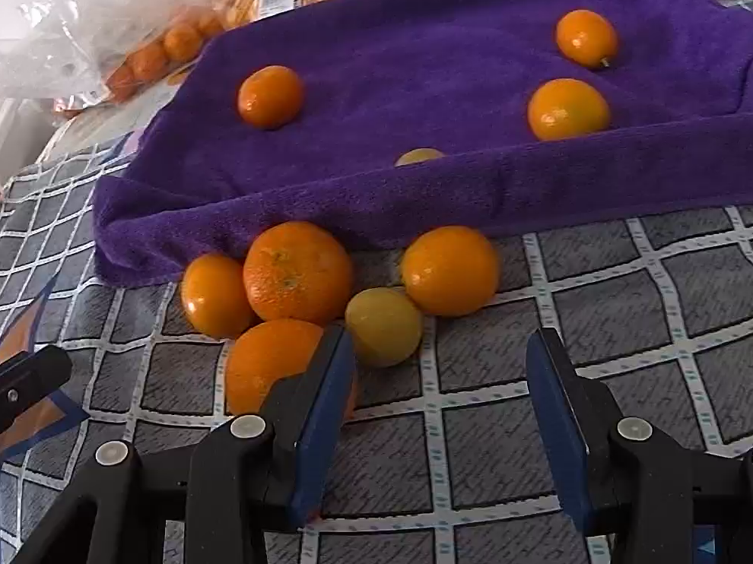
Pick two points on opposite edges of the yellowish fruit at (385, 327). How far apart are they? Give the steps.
Physical size ≈ 2.6 cm
Endpoints: (371, 288), (398, 362)
Size in pixels = √((398 − 371)² + (362 − 288)²) = 79 px
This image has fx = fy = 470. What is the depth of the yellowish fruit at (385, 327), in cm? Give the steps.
Depth = focal length × physical size / size in pixels = 470 × 2.6 / 79 = 15.5 cm
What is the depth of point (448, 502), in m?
0.120
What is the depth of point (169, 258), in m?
0.191
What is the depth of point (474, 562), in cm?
10.4
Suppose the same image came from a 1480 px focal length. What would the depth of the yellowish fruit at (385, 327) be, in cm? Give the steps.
Depth = focal length × physical size / size in pixels = 1480 × 2.6 / 79 = 48.7 cm
